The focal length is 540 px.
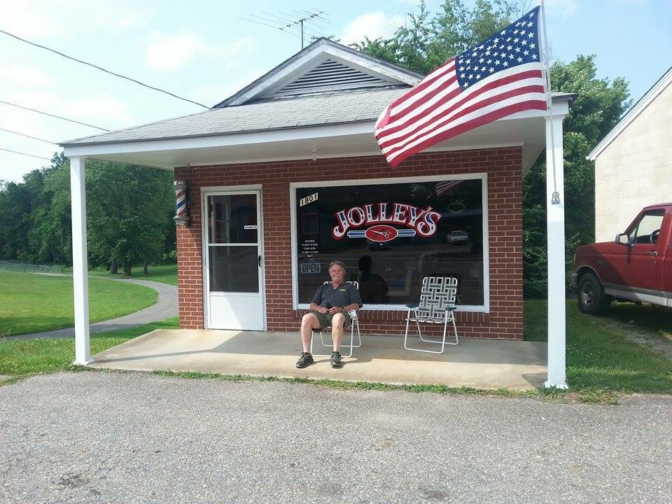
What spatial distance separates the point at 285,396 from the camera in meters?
5.20

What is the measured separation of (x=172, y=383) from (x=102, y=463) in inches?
74.1

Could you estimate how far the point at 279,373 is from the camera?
5.95 m

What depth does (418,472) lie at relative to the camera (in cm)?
360

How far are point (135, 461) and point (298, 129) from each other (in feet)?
11.8

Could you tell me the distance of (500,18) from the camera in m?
28.0

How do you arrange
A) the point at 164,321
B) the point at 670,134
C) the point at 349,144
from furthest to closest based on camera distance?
the point at 164,321 > the point at 670,134 > the point at 349,144

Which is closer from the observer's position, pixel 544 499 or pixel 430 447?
pixel 544 499

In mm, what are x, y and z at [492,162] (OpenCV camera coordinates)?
(2112, -1205, 7320)

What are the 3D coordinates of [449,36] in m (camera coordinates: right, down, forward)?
(5.36, -10.14, 25.55)

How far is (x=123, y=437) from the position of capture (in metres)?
4.31

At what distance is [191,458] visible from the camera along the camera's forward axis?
391 centimetres

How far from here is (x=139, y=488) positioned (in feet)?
11.4

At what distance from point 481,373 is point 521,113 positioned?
2692 mm

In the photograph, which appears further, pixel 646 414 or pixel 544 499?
pixel 646 414

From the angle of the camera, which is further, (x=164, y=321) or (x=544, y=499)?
(x=164, y=321)

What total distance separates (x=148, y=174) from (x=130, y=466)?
50.0 metres

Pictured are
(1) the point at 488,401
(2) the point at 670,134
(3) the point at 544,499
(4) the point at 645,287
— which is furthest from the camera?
(2) the point at 670,134

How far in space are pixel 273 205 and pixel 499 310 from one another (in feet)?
11.7

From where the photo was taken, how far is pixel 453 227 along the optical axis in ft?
24.8

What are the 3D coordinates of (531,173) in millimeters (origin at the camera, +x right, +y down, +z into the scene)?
(6980, -2809, 19344)

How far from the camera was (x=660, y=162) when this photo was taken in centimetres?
1316

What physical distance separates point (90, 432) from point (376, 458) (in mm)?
2355
